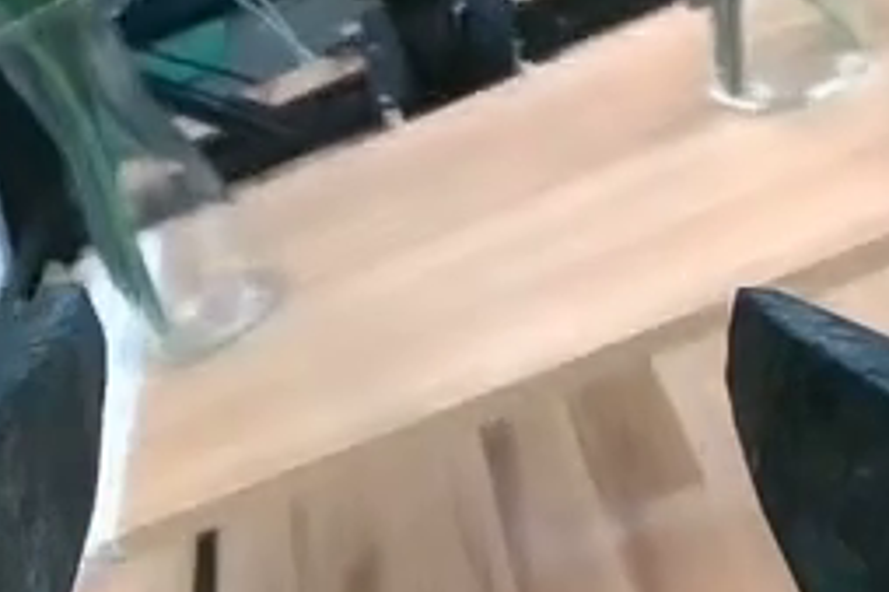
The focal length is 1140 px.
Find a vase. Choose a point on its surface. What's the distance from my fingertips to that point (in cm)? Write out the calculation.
Where the fingertips would meet: pixel (439, 325), depth ≈ 10.9 cm
Vase: pixel (148, 190), depth ≈ 41.0 cm
Forward = object depth - fingertip depth = 41.0 - 10.9 = 30.1 cm
Right of the fingertips ≈ -7.6 cm
Down from the fingertips ≈ 0.3 cm
Straight-line distance = sqrt(forward^2 + right^2 + down^2) = sqrt(30.1^2 + (-7.6)^2 + 0.3^2) = 31.0 cm
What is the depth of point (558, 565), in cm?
46.3
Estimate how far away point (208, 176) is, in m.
0.43
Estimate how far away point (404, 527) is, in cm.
51.6
